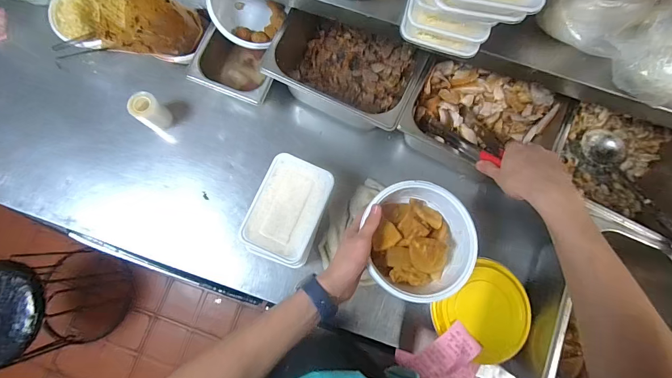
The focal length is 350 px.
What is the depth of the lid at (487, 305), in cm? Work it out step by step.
Edges: (437, 334), (505, 267)
Physical size ≈ 16.4 cm
Size in pixels = √((505 - 437)² + (334 - 267)²) = 95 px
Distance = focal length × physical size / size in pixels = 350 × 16.4 / 95 = 60.4 cm
